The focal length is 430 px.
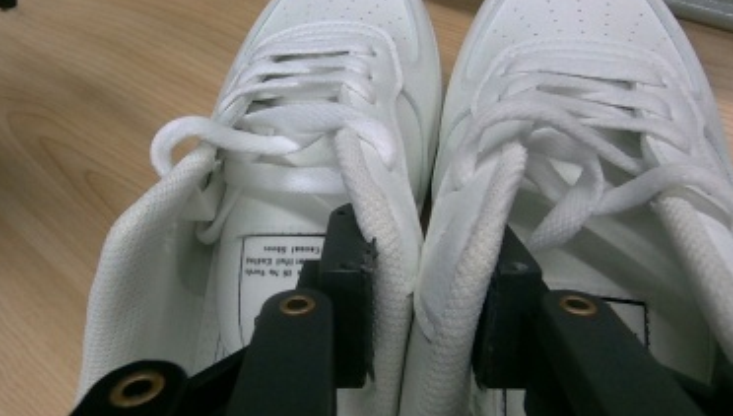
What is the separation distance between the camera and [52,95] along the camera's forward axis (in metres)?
0.282

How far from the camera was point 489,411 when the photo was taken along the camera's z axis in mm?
92

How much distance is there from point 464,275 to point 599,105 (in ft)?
0.239

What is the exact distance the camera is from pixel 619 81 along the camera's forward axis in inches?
5.13

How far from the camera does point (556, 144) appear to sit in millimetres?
109

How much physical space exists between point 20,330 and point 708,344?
0.895 ft

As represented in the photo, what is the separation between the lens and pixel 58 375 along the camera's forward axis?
196mm

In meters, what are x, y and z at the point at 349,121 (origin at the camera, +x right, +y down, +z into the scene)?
(-0.004, -0.023, 0.116)

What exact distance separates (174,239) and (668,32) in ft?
0.572

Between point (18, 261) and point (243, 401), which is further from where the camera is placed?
point (18, 261)

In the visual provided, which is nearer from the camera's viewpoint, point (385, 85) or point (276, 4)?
point (385, 85)

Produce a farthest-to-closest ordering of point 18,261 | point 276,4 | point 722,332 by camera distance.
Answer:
point 18,261 > point 276,4 > point 722,332

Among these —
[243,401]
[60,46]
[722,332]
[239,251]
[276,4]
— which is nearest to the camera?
[243,401]

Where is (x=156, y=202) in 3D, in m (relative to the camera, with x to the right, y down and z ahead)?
(-0.047, -0.001, 0.096)

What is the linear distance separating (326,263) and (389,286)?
1.7cm

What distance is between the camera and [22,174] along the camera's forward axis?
0.256 meters

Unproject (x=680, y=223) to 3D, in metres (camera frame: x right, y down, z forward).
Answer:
(0.066, 0.003, 0.088)

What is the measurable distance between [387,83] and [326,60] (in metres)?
0.023

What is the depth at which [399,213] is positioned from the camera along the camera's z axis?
0.101 meters

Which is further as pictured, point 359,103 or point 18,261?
point 18,261

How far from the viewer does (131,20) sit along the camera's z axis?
0.990 feet

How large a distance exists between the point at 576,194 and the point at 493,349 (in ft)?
0.163

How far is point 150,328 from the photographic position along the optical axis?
10.2 cm
